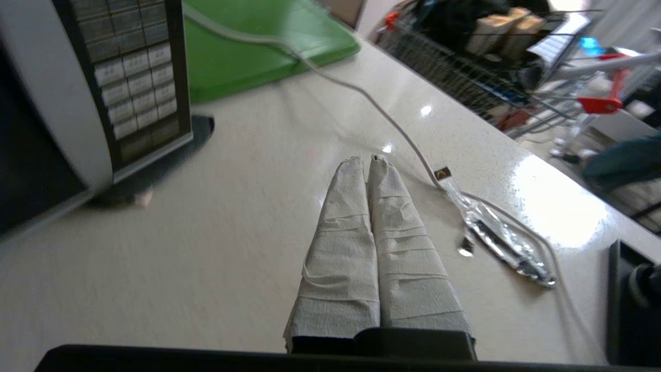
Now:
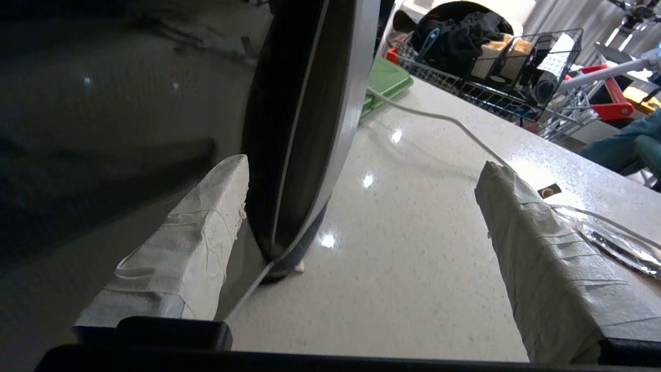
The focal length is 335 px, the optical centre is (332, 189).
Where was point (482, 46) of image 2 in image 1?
[478, 20]
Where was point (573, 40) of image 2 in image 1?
[586, 22]
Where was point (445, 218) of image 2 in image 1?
[314, 182]
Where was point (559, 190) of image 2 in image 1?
[450, 174]
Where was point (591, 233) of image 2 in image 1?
[475, 221]
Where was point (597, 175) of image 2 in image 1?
[527, 168]
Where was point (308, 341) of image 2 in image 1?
[119, 258]
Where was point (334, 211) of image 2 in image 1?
[203, 159]
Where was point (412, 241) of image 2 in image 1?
[266, 197]
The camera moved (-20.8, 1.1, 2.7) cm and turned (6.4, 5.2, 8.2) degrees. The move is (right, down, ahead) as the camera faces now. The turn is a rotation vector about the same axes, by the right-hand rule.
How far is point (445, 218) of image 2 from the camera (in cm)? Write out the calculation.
Same point in image 1: (314, 182)
Lens distortion: small
Without the rotation = (314, 182) rotated by (-6.4, -5.2, -8.2) degrees = (285, 224)
Disparity in x = 285 - 445 = -160 px
Pixels from centre = 285 - 332 = -47 px
Depth = (focal length * move right - pixels from centre * move ahead) / disparity = (335 * (-20.8) - (-47) * 2.7) / (-160) = (-6968 - (-126.9)) / (-160) = -6841.1 / (-160) = 42.8 cm
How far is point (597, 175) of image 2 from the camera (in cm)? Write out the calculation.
Same point in image 1: (527, 168)
Lens distortion: small
Without the rotation = (527, 168) rotated by (-6.4, -5.2, -8.2) degrees = (485, 181)
Disparity in x = 485 - 597 = -112 px
Pixels from centre = 485 - 332 = 153 px
Depth = (focal length * move right - pixels from centre * move ahead) / disparity = (335 * (-20.8) - 153 * 2.7) / (-112) = (-6968 - 413.1) / (-112) = -7381.1 / (-112) = 65.9 cm
